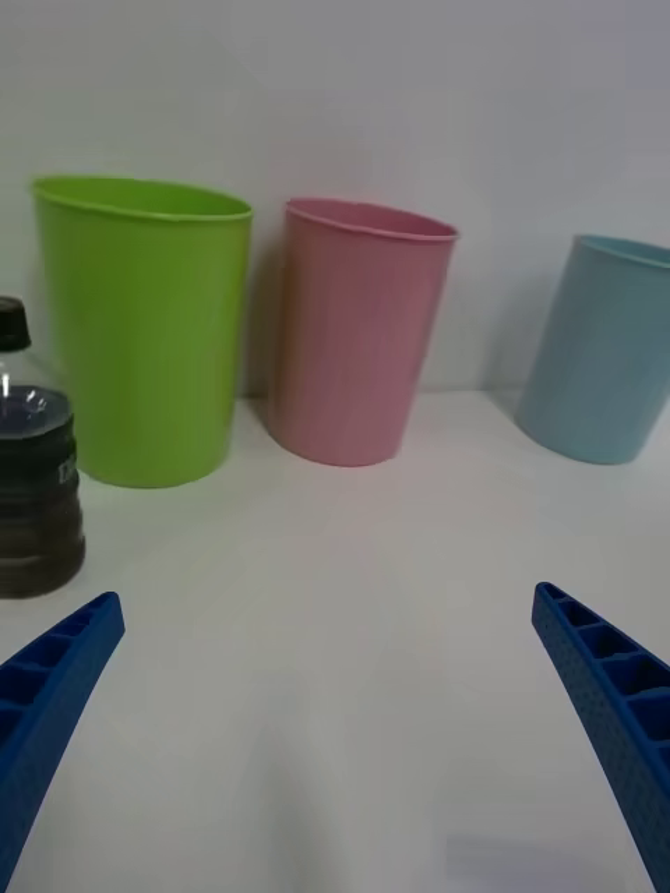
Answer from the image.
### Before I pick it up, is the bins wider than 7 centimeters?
Yes

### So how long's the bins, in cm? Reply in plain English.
The overall length of the bins works out to 27.0 centimeters.

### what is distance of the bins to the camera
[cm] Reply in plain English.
The estimated depth of the bins from the camera is 47.6 centimeters.

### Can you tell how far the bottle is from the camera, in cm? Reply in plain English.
The bottle appears at a camera distance of 29.9 centimeters.

